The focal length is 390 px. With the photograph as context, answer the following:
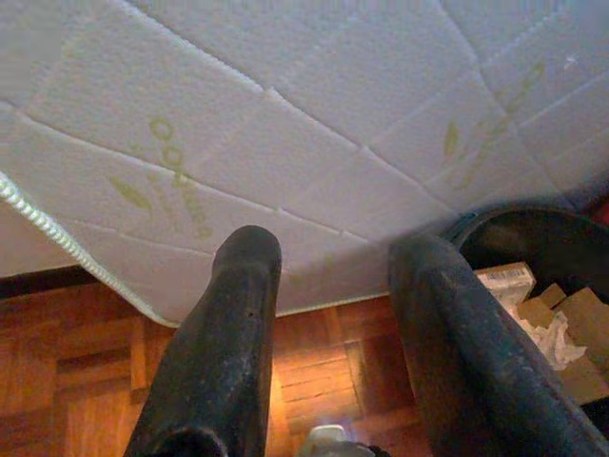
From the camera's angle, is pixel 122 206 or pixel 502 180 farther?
pixel 502 180

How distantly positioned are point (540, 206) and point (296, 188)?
341 mm

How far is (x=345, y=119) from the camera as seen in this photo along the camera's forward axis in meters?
0.30

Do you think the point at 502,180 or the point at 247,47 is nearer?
the point at 247,47

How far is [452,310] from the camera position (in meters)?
0.07

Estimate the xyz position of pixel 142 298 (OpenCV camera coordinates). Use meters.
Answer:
(-0.225, 0.091, 0.524)

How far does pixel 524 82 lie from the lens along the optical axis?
31.1 centimetres

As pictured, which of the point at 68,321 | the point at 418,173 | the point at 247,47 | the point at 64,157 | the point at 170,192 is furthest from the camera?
the point at 68,321

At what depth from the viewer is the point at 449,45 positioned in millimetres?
263

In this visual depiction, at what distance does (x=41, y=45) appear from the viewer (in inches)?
8.24

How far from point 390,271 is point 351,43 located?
0.642 feet

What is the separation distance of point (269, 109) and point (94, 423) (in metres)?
0.61

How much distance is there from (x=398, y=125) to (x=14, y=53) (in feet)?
0.86

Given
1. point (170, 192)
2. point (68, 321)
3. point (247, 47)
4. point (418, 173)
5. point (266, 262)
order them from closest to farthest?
point (266, 262)
point (247, 47)
point (170, 192)
point (418, 173)
point (68, 321)

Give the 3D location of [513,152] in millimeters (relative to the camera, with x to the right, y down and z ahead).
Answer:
(215, -83, 397)

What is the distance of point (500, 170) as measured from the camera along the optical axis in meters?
0.42

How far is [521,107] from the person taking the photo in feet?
1.11

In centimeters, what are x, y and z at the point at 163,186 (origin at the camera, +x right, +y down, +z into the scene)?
(-12.3, -3.9, 32.7)

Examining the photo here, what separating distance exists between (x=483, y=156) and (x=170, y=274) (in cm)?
38.1

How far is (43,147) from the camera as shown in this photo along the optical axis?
269 mm

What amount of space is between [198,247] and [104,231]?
9.6cm

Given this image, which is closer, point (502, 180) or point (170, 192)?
point (170, 192)

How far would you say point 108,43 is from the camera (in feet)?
0.70
